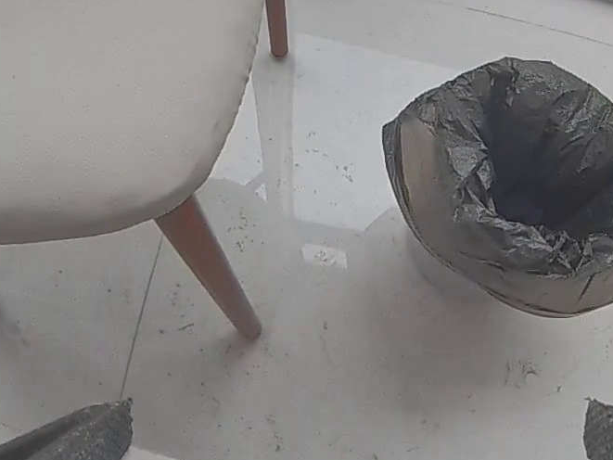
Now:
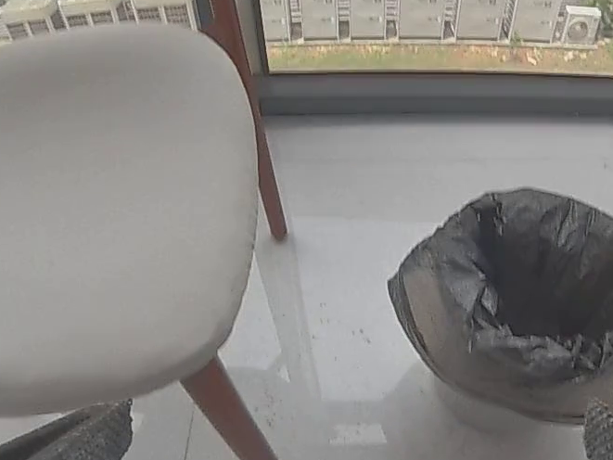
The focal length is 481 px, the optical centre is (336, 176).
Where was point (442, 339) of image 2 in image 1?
[428, 201]
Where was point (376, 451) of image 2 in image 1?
[337, 284]
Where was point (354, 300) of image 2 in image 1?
[345, 136]
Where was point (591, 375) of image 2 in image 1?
[565, 274]
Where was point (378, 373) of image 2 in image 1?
[354, 213]
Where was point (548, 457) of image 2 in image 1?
[498, 332]
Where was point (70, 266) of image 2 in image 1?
[39, 81]
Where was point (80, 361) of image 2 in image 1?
[42, 192]
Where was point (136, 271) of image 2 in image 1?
[113, 94]
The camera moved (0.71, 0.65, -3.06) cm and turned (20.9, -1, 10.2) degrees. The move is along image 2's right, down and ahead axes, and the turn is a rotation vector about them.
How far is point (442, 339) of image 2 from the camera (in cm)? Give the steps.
Same point in image 1: (428, 201)
Lens distortion: too large to triangulate
Estimated depth ≈ 38.9 cm
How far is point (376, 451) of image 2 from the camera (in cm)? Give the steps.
Same point in image 1: (337, 284)
Lens distortion: too large to triangulate
Estimated depth ≈ 54.3 cm
